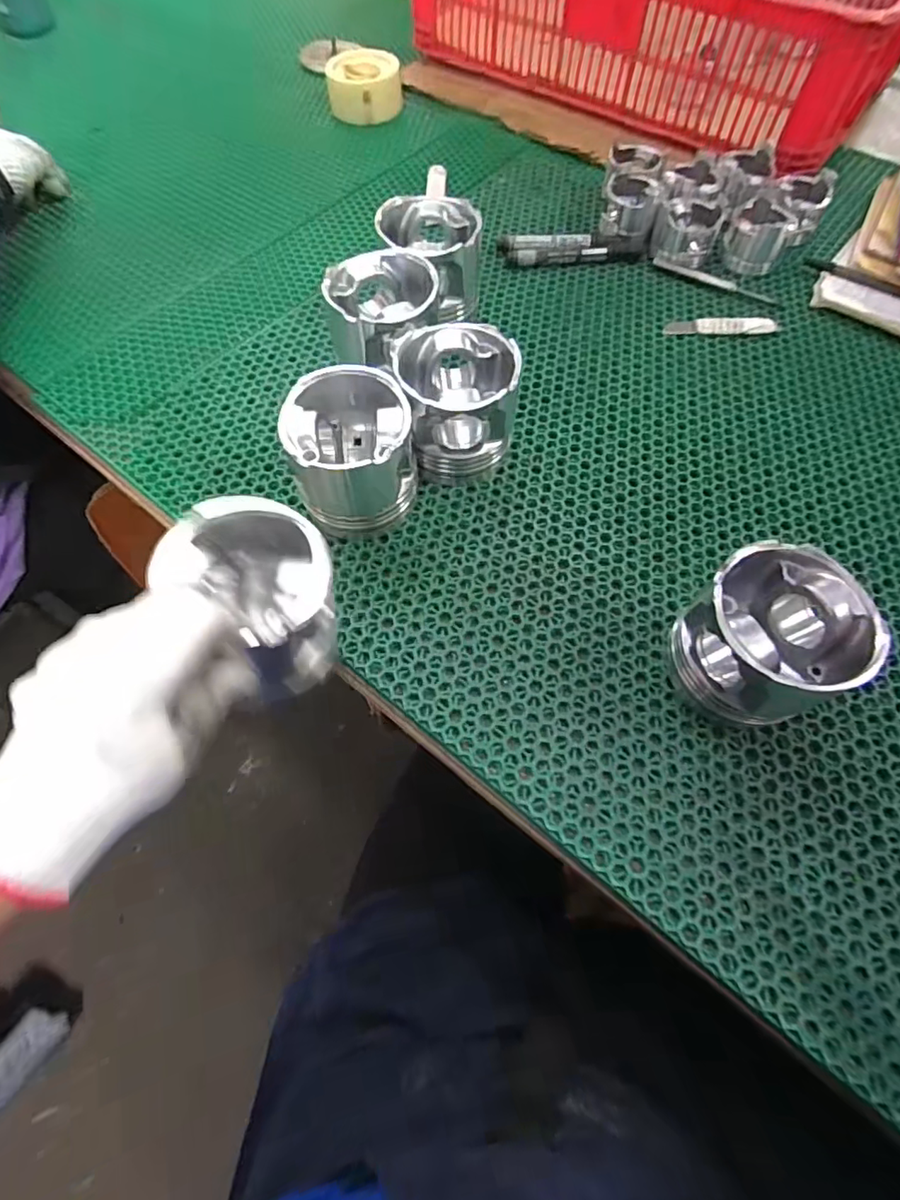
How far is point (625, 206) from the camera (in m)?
0.58
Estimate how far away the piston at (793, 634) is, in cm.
35.8
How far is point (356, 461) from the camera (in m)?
0.38
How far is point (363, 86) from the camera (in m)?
0.71
